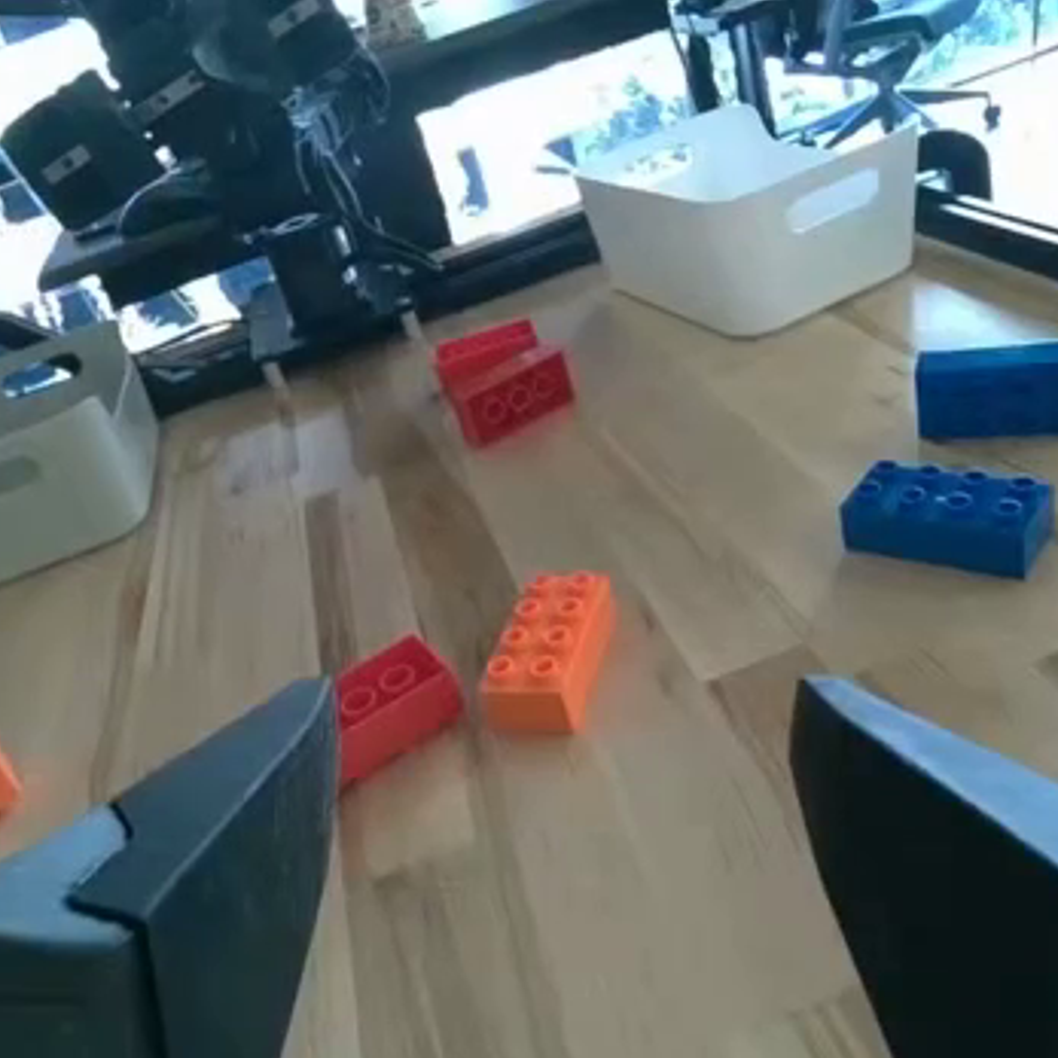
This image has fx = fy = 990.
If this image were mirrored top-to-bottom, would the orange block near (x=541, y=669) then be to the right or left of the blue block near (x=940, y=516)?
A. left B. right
A
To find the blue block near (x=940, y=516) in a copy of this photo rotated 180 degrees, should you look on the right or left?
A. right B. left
B
